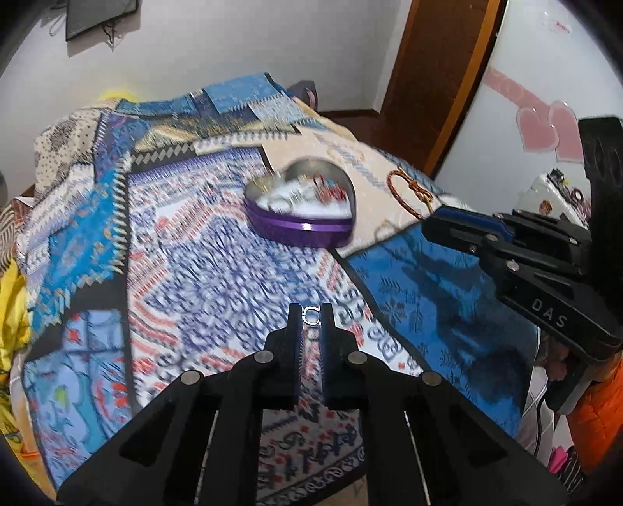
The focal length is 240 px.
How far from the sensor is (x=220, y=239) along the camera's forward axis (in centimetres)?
19.4

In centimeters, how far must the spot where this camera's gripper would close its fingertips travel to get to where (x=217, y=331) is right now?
6.3

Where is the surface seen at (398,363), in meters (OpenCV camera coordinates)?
(0.056, 0.073, 0.136)

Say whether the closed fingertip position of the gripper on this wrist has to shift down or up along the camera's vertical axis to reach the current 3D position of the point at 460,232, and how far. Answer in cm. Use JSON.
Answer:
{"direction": "up", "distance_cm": 4.6}

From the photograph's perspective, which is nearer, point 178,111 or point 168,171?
point 168,171

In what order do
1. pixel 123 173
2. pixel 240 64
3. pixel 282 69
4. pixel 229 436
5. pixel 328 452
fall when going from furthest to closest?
1. pixel 282 69
2. pixel 240 64
3. pixel 123 173
4. pixel 328 452
5. pixel 229 436

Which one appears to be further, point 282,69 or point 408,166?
point 282,69

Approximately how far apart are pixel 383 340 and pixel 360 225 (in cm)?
10.9

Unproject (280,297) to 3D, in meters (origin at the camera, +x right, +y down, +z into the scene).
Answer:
(-0.022, 0.033, 0.167)

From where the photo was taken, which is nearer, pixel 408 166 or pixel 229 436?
pixel 229 436

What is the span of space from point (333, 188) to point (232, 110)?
50.7 cm

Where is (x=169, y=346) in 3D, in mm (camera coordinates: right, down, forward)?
(-86, 57, 118)

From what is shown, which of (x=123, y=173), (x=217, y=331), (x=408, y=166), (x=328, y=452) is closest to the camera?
(x=328, y=452)

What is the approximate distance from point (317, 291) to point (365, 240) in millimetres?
65

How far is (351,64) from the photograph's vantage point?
1.419 m

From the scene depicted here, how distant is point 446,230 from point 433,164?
3.902 feet

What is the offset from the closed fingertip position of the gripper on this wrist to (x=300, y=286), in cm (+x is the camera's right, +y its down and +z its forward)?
(-0.9, -0.9, 4.4)

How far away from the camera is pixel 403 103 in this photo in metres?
1.634

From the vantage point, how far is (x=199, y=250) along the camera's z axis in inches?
7.20

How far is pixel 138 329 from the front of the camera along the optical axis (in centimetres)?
12.1

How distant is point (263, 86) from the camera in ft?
1.904

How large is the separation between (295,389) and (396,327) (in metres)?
0.113

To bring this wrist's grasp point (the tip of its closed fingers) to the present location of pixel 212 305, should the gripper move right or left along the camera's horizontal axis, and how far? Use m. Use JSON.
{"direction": "left", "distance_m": 0.069}

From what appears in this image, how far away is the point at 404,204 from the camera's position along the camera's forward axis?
24.0 cm

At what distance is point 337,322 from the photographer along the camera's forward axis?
0.515 ft

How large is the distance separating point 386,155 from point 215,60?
4.172 ft

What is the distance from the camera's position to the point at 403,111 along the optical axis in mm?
1674
